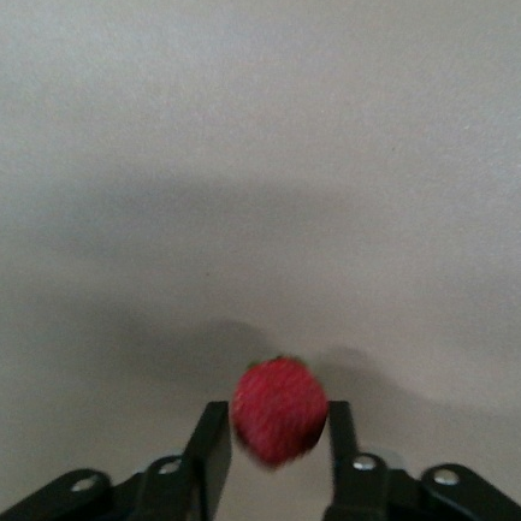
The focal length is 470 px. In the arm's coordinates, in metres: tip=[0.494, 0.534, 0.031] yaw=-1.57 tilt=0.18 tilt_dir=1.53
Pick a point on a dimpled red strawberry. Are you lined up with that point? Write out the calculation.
Dimpled red strawberry: pixel (278, 412)
Going straight down, the gripper lands at: (278, 426)
Offset right in the picture ≈ 0.005 m
Offset up in the picture ≈ 0.014 m
Picture right, in the arm's axes = (cos(yaw), sin(yaw)) = (cos(-1.57), sin(-1.57)) = (0.001, -1.000)
Picture up, in the arm's axes = (-sin(yaw), cos(yaw)) = (1.000, 0.001)
Move = offset right · picture right + offset up · picture up = 0.005 · (0.001, -1.000) + 0.014 · (1.000, 0.001) = (0.014, -0.005) m
Target = tip + move = (0.494, 0.534) + (0.014, -0.005) = (0.508, 0.529) m
Length of the move = √(0.014² + (-0.005)²) = 0.015 m
Lined up (within 0.02 m)? 0.015 < 0.02, so yes
